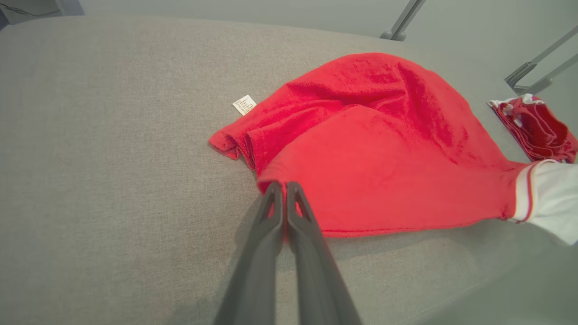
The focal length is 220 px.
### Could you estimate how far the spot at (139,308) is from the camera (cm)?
17.1 cm.

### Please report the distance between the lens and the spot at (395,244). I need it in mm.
255 mm.

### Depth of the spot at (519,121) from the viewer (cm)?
41.7 cm.

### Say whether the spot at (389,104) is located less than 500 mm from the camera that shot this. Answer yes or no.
Yes.

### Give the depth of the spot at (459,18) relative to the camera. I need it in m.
0.771 m.

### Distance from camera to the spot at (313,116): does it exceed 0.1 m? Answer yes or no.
Yes.

